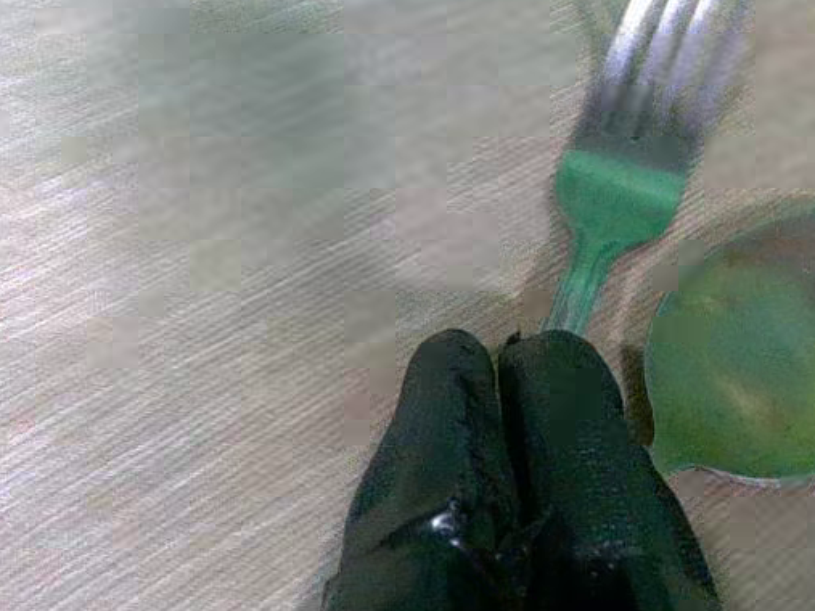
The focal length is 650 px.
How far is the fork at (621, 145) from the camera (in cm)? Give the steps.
Actual size: about 2.3 cm
Edge pixels: (576, 127), (689, 174)
Size in the image = sqrt((689 - 576)^2 + (174 - 127)^2) = 122 px
Distance = focal length * actual size / size in the image = 650 * 2.3 / 122 = 12.3 cm
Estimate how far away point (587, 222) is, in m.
0.12
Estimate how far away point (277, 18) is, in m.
0.14
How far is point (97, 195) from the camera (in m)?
0.12
